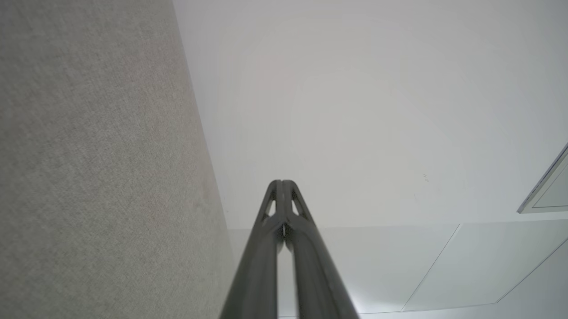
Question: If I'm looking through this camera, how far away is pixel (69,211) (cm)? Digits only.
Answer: 13.8

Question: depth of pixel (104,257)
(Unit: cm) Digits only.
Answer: 16.4

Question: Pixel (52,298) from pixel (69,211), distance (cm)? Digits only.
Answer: 5.4

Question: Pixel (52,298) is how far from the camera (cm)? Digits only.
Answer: 12.7

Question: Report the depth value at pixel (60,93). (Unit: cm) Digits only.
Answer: 13.3

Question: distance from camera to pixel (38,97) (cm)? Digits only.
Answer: 12.0

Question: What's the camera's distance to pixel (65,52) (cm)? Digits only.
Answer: 13.6

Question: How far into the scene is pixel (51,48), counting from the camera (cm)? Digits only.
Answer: 12.6

